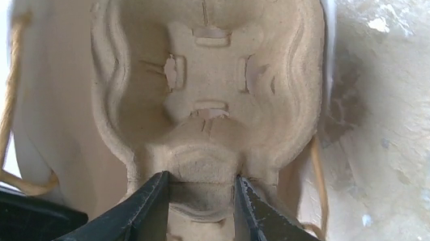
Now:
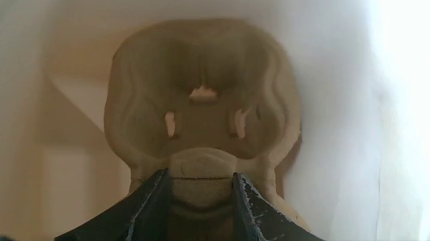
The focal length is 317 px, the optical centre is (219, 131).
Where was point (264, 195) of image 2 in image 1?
on the gripper
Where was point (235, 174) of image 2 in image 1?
moved
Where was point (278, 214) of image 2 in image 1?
on the gripper
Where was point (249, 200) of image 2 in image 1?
on the gripper
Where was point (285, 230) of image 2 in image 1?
on the gripper
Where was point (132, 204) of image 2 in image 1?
on the gripper
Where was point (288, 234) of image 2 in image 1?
on the gripper
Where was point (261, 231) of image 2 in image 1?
on the gripper
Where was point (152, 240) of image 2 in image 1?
on the gripper
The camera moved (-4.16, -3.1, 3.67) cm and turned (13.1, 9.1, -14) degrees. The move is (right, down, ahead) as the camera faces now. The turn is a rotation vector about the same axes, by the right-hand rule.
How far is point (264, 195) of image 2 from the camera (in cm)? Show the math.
Match in image 1: it moves with the camera, so can't triangulate
Estimated depth ≈ 13.3 cm
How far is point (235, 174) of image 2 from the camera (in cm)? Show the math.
Match in image 1: it moved, so can't triangulate
Estimated depth ≈ 13.3 cm
